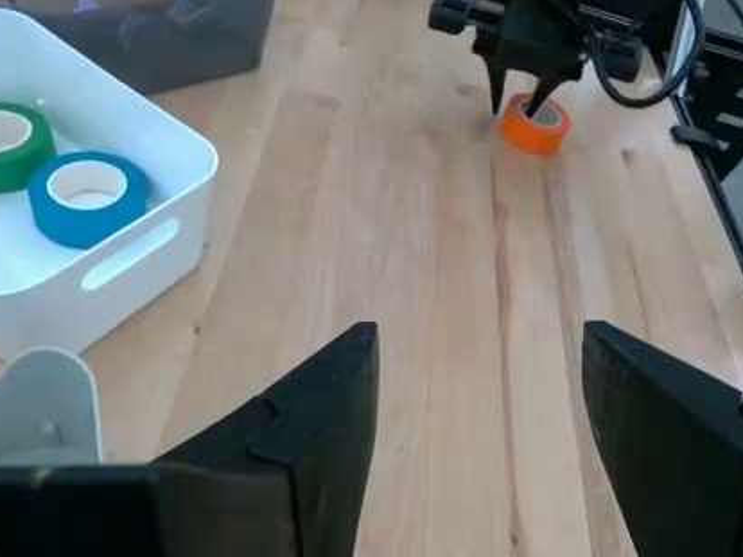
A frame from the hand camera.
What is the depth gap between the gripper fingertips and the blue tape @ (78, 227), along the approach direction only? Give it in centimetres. 22.0 cm
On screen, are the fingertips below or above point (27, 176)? below
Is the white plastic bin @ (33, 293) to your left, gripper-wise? yes
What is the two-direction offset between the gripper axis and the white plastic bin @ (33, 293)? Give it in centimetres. left by 18.3 cm, then down by 5.4 cm
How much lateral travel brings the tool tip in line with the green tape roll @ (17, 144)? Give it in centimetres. left by 26.0 cm
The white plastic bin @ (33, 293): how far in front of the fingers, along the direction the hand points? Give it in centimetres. 13.4 cm
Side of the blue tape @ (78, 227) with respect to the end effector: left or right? left
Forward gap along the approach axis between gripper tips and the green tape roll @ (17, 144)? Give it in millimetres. 254 mm
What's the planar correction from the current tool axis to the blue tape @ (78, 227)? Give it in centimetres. left by 21.1 cm, then down by 5.2 cm
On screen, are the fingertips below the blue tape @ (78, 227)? yes
